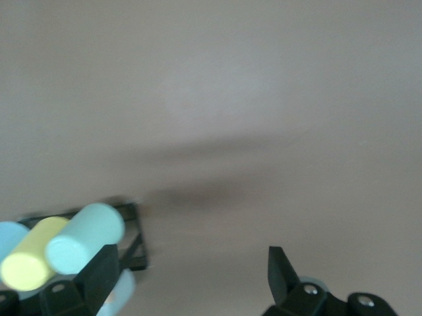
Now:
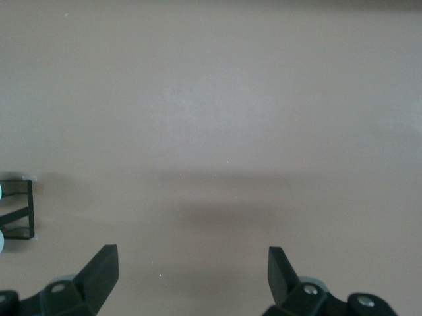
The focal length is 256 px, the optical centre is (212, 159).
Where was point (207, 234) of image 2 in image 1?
[346, 229]
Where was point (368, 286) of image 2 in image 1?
out of view
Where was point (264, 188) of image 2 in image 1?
[410, 166]
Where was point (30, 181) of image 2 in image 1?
[134, 204]
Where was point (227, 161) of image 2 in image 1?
[363, 142]
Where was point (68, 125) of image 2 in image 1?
[169, 131]
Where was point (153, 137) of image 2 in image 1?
[273, 129]
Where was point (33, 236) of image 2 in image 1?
[147, 263]
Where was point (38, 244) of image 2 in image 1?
[154, 272]
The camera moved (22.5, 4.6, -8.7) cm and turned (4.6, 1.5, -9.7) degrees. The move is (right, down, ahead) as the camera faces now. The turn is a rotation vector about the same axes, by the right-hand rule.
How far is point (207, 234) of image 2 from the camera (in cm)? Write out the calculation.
In image 1: (346, 229)
Lens distortion: small
Without the rotation = (346, 229) rotated by (-4.6, -1.5, 9.7) degrees = (326, 272)
Shift in x = 326 − 207 = 119 px
Pixels from centre = 326 − 212 = 114 px
Depth = (focal length × move right − pixels from centre × move ahead) ÷ shift = (256 × 22.5 − 114 × (-8.7)) ÷ 119 = (5760 − (-991.8)) ÷ 119 = 6751.8 ÷ 119 = 56.7 cm
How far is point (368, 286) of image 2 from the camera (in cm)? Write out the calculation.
In image 1: out of view, so can't triangulate
Estimated depth ≈ 57.2 cm
